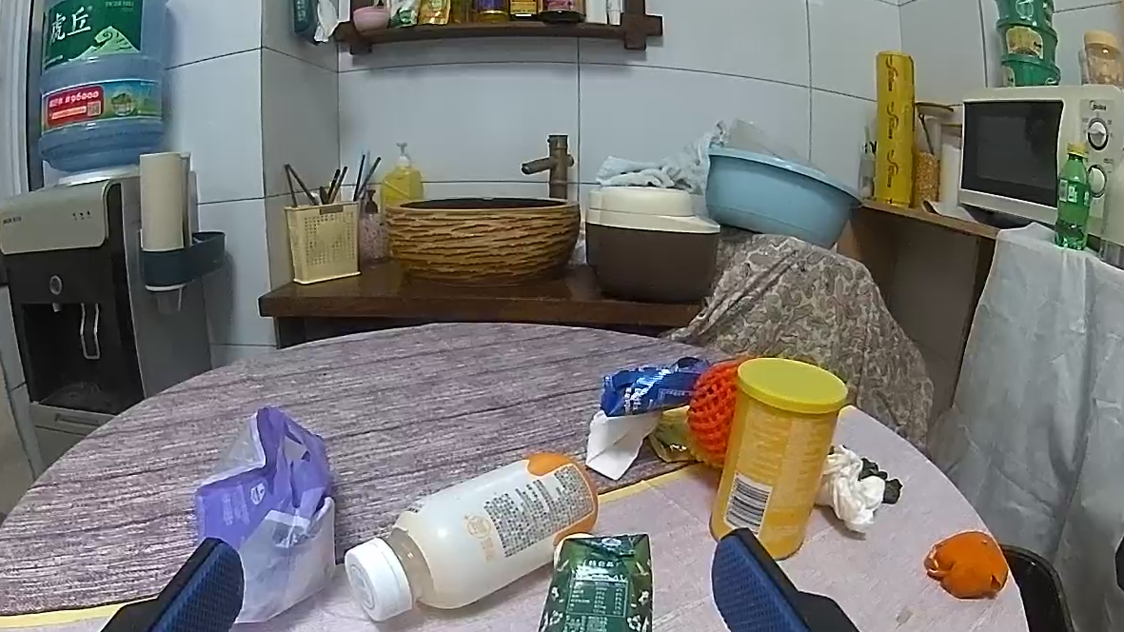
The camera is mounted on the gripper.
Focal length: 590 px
### If this photo were rotated 90 degrees clockwise, would the yellow canister seen at 777,456 end up nearer the top or bottom?
bottom

### Which of the blue wrapper seen at 648,389 or the white plastic bottle seen at 476,539 has the larger y coordinate if y increases upward in the image?
the blue wrapper

### If a hand at the photo's centre retreats from the yellow canister seen at 777,456, does it go left or right?
left

### Of the white plastic bottle seen at 476,539 or the crumpled tissue seen at 852,484, which one would someone be wrong to call the one on the right in this photo?
the white plastic bottle

### If you listed the objects in the order a Hebrew reader scans a line, which comes last, the white plastic bottle seen at 476,539 or the crumpled tissue seen at 852,484?
the white plastic bottle

### With y measured upward from the image's bottom edge, is the y of the white plastic bottle seen at 476,539 less than the y of the blue wrapper seen at 648,389?
yes

